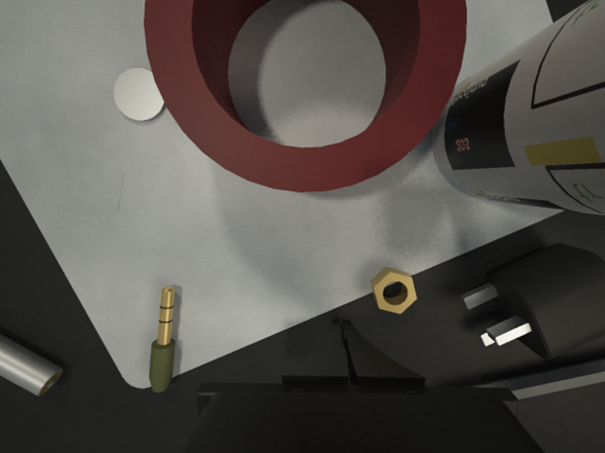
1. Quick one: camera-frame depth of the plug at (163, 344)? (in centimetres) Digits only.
16.4
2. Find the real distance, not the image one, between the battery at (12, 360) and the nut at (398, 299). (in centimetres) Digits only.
19.5
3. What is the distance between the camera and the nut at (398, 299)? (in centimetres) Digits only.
16.2
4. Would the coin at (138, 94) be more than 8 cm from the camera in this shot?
yes
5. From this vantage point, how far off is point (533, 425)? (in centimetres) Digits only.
17.8
